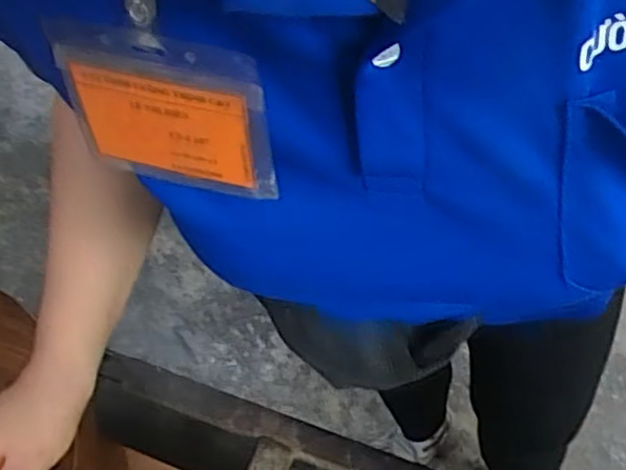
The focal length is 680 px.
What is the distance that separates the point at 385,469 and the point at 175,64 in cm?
46.7

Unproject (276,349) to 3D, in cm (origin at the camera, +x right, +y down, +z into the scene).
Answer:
(-7.8, 24.7, 146.6)

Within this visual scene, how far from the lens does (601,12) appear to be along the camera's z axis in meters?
0.231

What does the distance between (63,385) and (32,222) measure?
1372mm

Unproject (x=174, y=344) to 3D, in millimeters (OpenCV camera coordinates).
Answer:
(-305, 241, 1507)

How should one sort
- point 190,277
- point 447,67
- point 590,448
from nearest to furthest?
point 447,67
point 590,448
point 190,277

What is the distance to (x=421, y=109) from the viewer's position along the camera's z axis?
0.870 feet

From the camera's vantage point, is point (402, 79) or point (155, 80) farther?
point (155, 80)

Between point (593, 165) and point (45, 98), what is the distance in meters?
1.893

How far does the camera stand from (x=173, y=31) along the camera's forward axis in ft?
0.881

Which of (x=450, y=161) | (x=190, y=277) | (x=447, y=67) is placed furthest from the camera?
(x=190, y=277)

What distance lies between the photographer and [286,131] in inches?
11.40

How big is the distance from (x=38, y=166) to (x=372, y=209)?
1697 mm

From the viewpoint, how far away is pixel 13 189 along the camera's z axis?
5.800 feet

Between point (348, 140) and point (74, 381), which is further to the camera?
point (74, 381)

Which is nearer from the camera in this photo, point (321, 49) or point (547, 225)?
point (321, 49)

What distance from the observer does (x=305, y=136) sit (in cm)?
29.0

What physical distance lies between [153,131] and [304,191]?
0.244 feet

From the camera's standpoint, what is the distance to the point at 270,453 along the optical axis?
64.5 centimetres

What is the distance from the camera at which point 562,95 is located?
9.76 inches

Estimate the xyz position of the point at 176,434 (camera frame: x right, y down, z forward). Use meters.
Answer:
(-0.186, 0.273, 0.936)

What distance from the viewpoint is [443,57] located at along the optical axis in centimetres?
24.9

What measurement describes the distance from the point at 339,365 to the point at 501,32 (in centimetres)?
36.6
